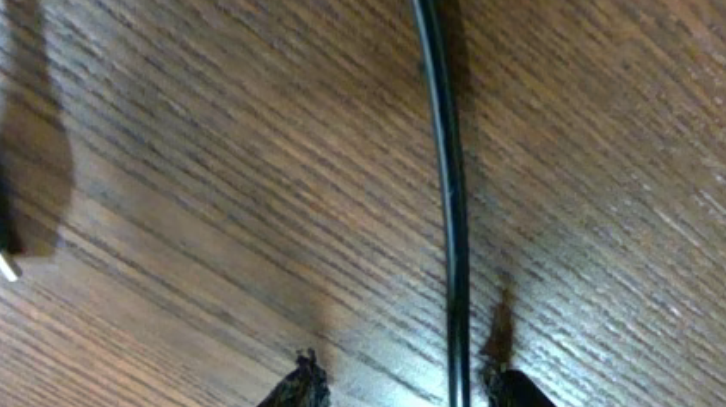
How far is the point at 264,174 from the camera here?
8.9 centimetres

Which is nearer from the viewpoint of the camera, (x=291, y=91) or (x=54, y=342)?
(x=291, y=91)

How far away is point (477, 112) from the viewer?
3.18 inches

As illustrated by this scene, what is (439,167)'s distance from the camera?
82 millimetres

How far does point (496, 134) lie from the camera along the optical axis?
8.2cm

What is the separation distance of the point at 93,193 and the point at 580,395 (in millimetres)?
91

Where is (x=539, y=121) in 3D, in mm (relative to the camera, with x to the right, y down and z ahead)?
(26, -12, 80)

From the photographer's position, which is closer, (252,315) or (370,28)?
(370,28)

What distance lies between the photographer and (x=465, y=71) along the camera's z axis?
7.9 centimetres

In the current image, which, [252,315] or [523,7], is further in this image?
[252,315]

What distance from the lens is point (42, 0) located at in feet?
0.269

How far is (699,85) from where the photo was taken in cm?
7.5

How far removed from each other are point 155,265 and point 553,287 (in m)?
0.067

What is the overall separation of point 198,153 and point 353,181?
0.024 meters

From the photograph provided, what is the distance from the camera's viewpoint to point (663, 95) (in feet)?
0.251

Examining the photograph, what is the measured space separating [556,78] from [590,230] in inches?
1.01

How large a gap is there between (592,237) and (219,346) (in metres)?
0.068

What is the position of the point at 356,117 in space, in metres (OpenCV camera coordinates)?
(-0.001, -0.013, 0.083)

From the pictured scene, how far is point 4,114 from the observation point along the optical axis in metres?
0.090

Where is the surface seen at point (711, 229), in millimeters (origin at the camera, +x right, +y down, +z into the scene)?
(55, 4, 83)
